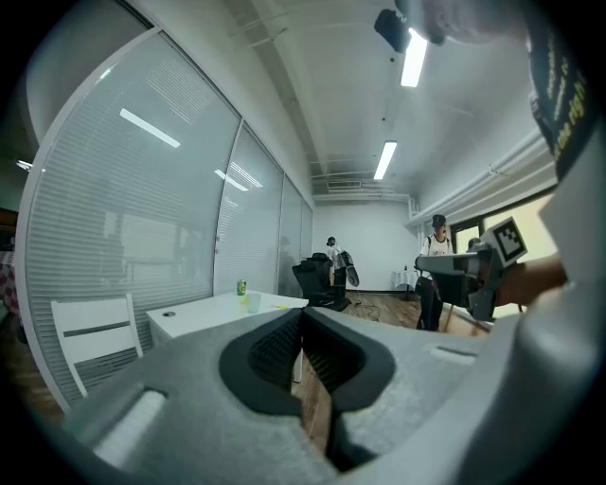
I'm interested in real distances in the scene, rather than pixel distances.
* **spatial distance pixel 326,134 to pixel 288,173:** 128cm.
* **spatial distance pixel 220,210 to pixel 351,167:** 349cm.
* **spatial distance pixel 185,240 to pixel 377,260:** 411cm.
